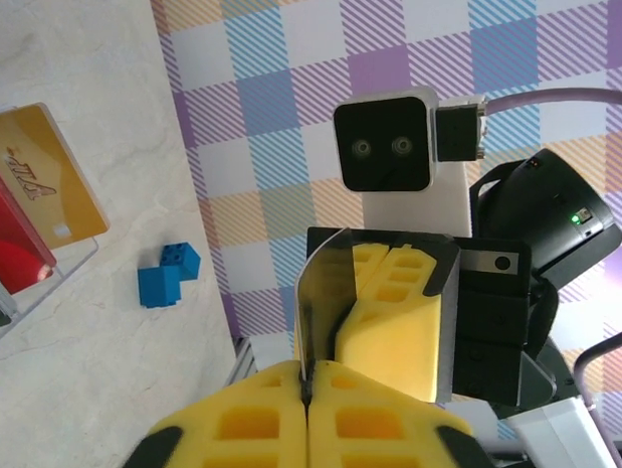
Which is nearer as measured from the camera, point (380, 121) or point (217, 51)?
point (380, 121)

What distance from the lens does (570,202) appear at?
0.703 ft

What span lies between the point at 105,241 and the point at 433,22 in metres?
0.526

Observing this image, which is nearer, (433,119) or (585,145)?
(433,119)

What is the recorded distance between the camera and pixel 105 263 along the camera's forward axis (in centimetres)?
36.9

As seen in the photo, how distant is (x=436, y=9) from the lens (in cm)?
56.5

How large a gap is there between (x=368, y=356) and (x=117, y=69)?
44.9 cm

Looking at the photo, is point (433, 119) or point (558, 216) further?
point (558, 216)

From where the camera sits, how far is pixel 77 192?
0.792ft

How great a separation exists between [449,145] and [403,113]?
0.024 metres

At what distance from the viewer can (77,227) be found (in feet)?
0.823

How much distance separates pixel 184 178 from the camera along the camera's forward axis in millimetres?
559

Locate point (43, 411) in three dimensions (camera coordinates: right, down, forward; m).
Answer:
(-0.196, 0.129, 0.282)

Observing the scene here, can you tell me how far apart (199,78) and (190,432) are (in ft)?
2.122

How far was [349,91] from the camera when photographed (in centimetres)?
60.8

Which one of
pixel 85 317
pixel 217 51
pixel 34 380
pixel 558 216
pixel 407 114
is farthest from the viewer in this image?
pixel 217 51

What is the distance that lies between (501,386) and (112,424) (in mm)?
337

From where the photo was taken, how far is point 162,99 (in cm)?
52.5

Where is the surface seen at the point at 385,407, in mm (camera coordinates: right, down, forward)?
(13, 30, 69)

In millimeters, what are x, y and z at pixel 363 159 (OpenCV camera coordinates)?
(24, -34, 181)

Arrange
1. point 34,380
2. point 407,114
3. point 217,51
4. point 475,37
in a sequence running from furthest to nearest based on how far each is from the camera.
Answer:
point 217,51 → point 475,37 → point 34,380 → point 407,114

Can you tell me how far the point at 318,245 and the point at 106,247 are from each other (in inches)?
10.67

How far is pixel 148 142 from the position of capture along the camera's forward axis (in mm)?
475
